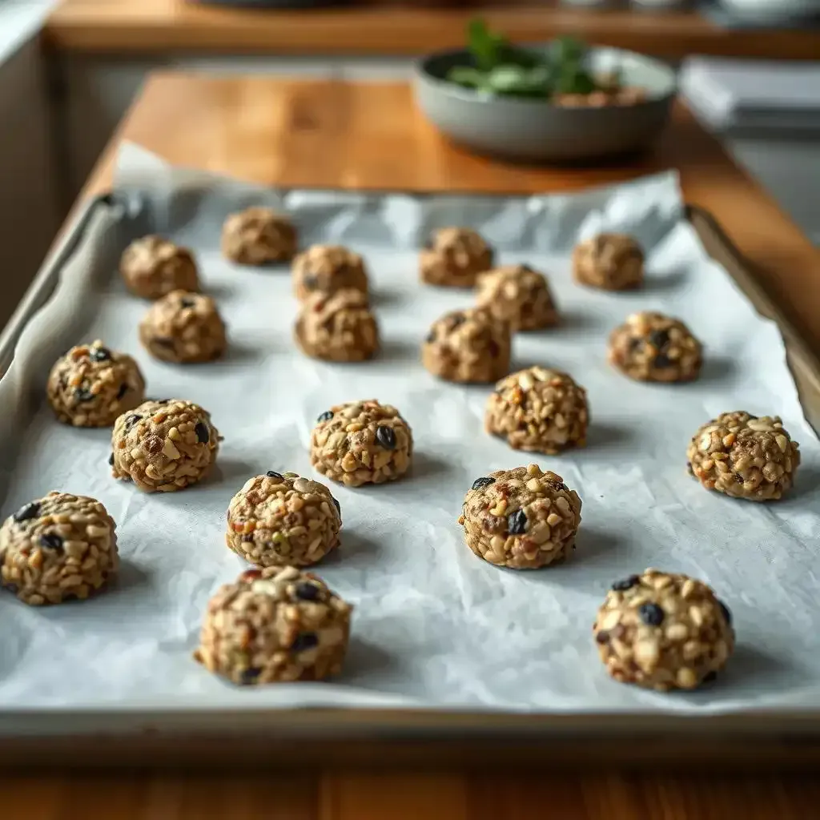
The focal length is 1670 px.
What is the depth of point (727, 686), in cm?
82.6
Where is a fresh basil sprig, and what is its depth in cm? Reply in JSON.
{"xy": [522, 67], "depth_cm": 133.4}
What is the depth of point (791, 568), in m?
0.892
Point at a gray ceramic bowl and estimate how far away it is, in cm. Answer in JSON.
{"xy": [544, 117], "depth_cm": 122.4}
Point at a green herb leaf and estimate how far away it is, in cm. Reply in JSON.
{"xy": [520, 80], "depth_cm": 125.2}
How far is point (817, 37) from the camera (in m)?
1.567
